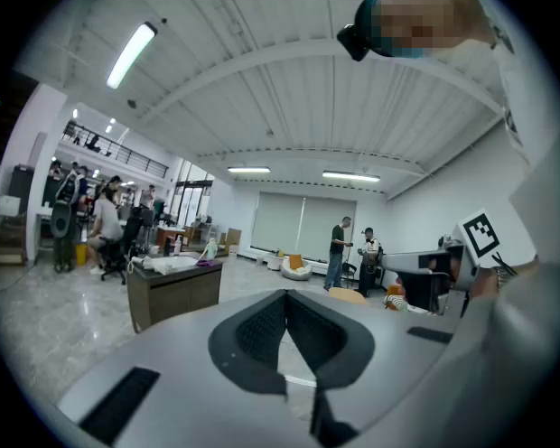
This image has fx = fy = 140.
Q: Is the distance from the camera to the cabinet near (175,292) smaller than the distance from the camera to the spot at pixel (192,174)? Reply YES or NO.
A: YES
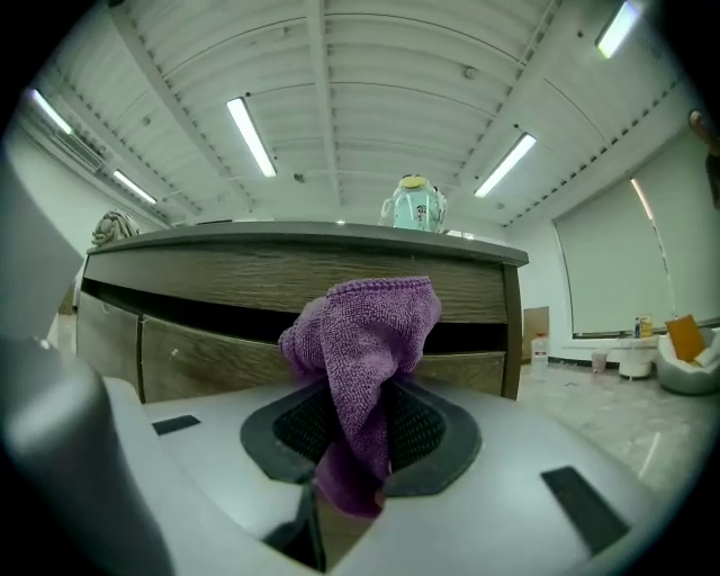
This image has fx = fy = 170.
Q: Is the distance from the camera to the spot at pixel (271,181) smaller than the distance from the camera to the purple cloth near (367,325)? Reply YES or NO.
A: NO
